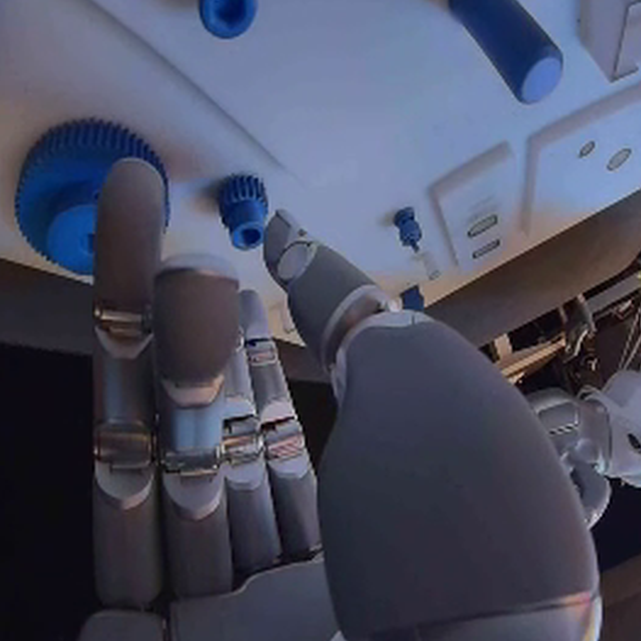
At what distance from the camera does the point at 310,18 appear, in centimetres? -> 8.4 cm
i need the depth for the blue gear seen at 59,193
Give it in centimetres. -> 9.0 cm
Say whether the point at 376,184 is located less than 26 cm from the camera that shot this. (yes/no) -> Yes
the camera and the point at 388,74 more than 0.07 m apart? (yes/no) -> Yes
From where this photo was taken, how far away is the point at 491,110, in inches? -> 5.4 in
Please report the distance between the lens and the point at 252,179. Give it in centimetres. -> 13.7 cm
